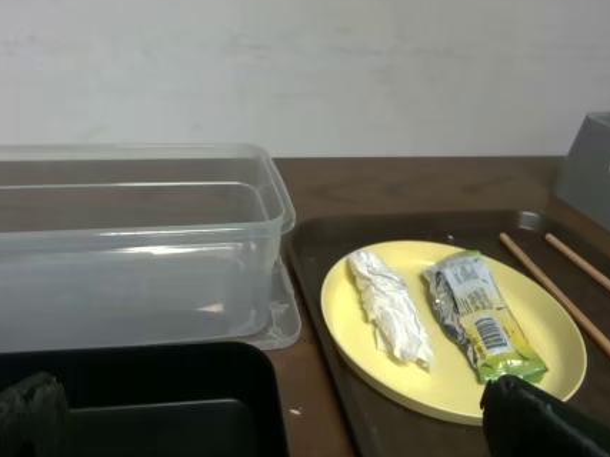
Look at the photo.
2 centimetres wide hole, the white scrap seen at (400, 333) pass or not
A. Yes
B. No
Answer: B
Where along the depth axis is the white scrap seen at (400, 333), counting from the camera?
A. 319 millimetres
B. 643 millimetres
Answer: A
